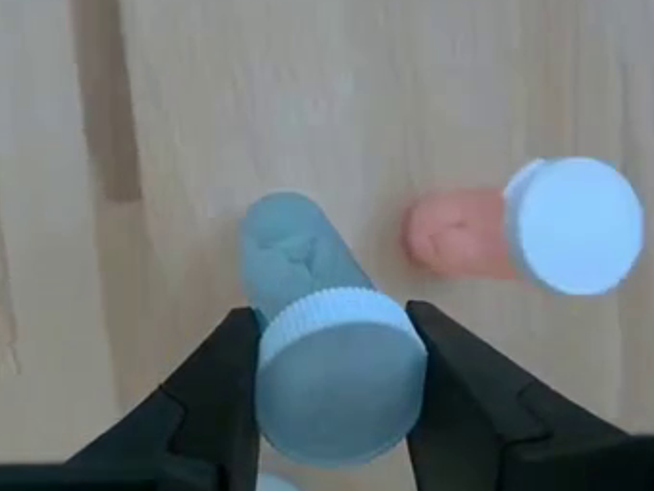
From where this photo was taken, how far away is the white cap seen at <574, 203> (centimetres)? about 11.7 centimetres
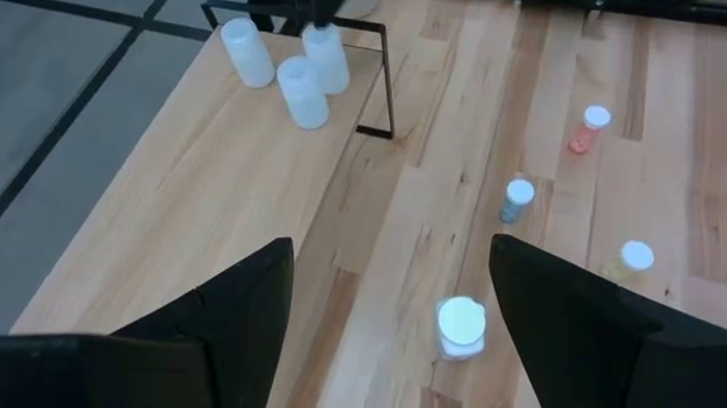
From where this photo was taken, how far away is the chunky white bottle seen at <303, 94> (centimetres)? about 34.0 centimetres
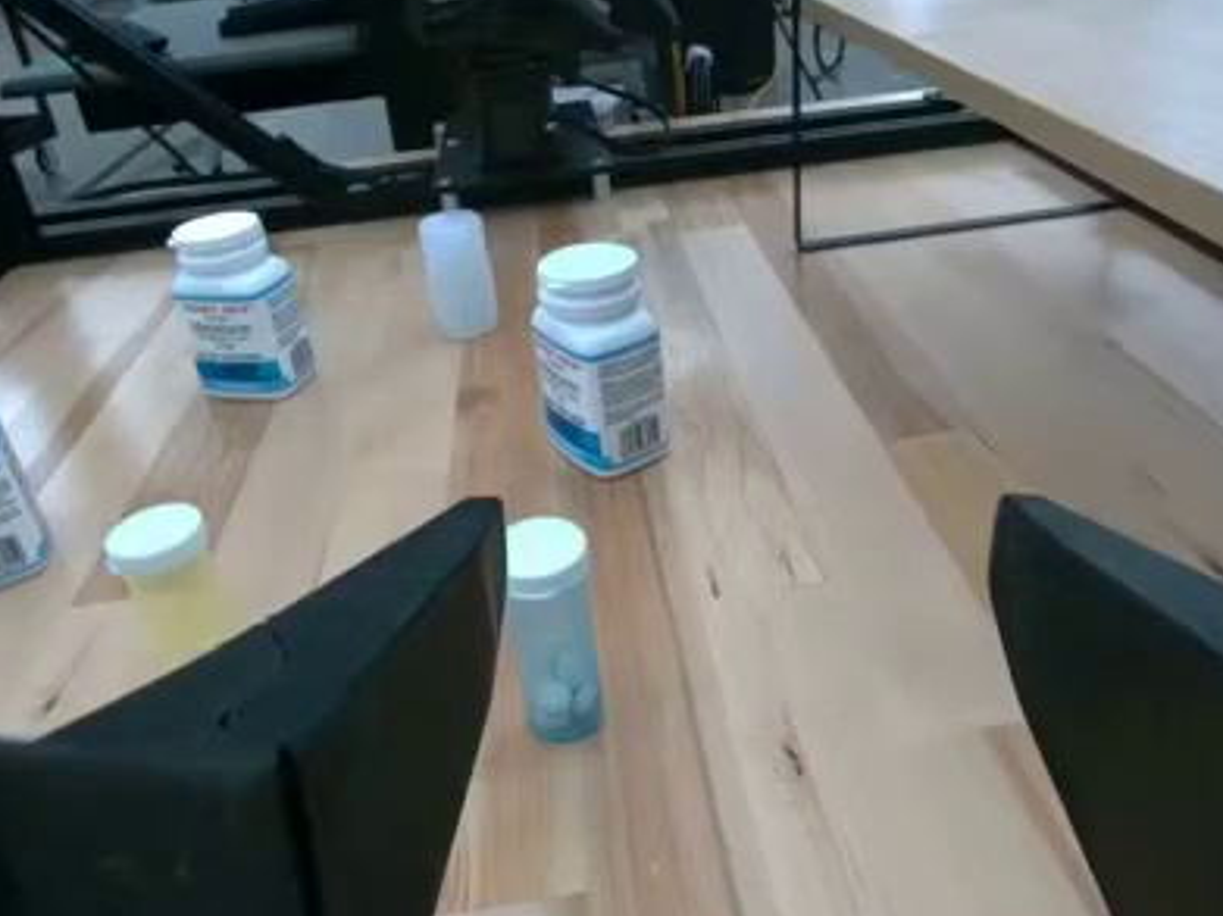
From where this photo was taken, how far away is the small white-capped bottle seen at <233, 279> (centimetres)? about 46.8 centimetres
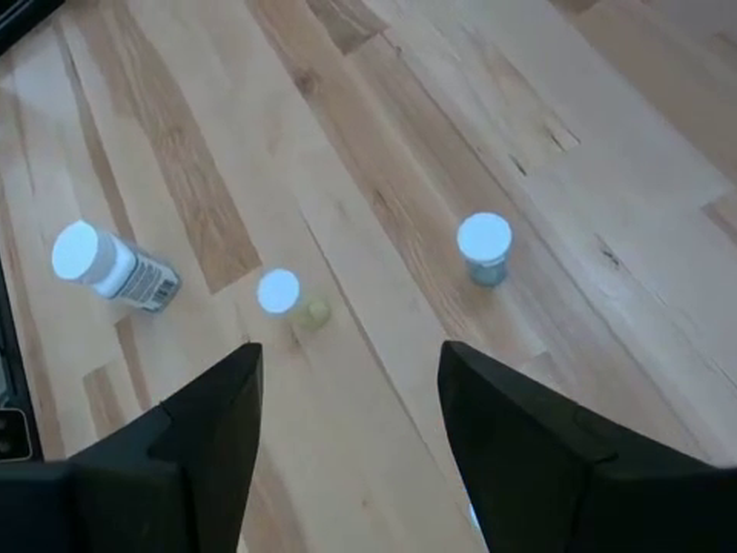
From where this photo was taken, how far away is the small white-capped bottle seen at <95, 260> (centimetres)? about 32.1 centimetres
